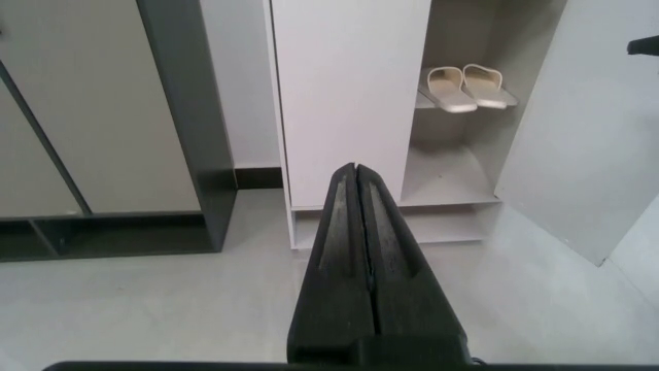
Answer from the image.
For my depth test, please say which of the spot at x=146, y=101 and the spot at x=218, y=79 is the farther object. spot at x=218, y=79
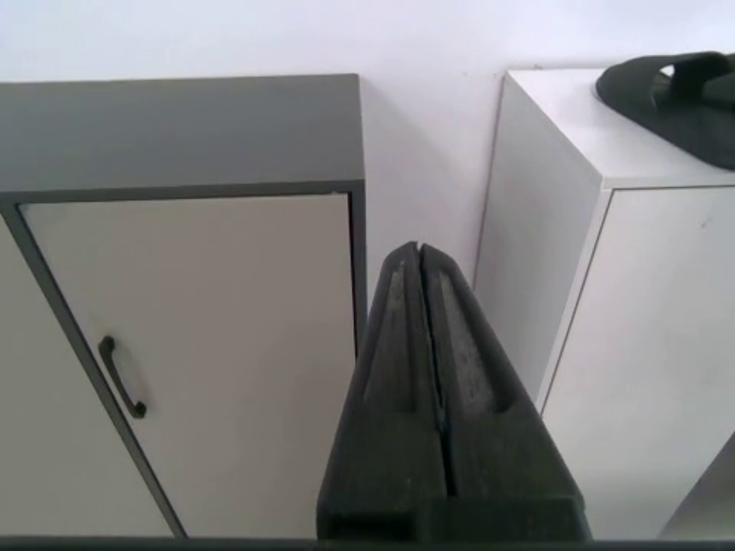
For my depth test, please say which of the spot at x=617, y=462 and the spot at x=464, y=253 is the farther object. spot at x=464, y=253
